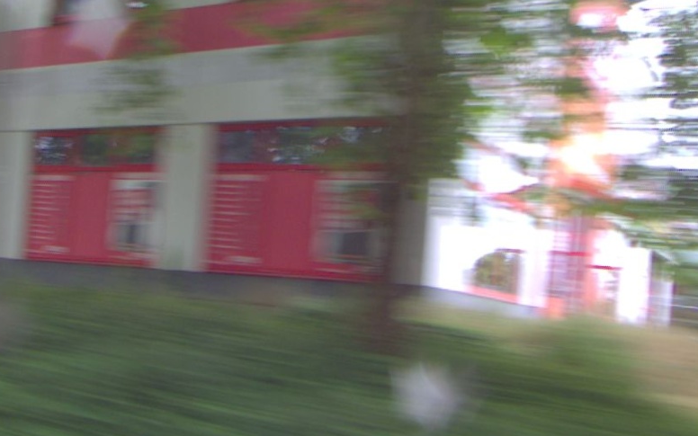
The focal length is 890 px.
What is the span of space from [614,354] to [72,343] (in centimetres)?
666

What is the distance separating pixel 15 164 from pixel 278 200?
6.37m

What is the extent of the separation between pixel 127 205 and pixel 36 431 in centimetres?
1195

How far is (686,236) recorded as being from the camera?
909cm

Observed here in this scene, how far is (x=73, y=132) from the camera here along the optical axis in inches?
685

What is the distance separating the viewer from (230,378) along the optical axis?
5683 millimetres

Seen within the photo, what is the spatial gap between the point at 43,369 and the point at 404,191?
281 centimetres

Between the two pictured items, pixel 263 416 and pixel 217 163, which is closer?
pixel 263 416

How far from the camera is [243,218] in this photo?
15333mm

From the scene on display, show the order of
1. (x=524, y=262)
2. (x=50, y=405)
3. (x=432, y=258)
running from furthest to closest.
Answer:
(x=524, y=262) > (x=432, y=258) > (x=50, y=405)

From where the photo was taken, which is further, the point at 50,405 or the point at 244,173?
the point at 244,173

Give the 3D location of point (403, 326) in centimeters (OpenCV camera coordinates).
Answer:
(40, 78, 659)

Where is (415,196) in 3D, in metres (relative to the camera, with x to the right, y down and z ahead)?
(0.47, -0.14, 6.60)

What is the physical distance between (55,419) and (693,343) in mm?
8379

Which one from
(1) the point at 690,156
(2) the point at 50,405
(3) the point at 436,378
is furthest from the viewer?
(1) the point at 690,156

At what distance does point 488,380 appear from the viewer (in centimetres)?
656

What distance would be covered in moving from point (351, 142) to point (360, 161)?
278 mm

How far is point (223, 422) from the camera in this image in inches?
184

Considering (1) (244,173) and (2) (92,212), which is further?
(2) (92,212)

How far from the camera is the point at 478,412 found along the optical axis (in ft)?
18.3

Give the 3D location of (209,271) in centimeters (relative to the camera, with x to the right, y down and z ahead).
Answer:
(-246, 90, 1540)

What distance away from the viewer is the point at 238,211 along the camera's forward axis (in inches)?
607

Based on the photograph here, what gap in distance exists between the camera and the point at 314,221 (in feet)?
48.3
